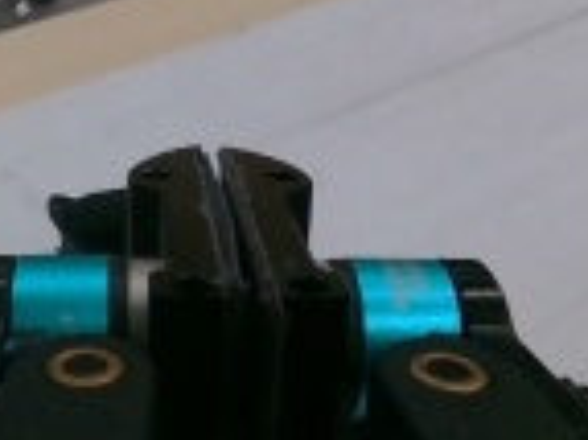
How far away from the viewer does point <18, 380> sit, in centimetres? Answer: About 6.9 cm.
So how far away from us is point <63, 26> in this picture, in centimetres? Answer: About 42.8 cm.
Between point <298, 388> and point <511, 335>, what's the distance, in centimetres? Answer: About 2.1 cm.
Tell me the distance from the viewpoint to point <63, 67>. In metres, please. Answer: About 0.405 m.
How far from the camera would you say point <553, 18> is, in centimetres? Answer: About 48.0 cm.
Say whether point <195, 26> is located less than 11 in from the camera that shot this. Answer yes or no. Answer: No.
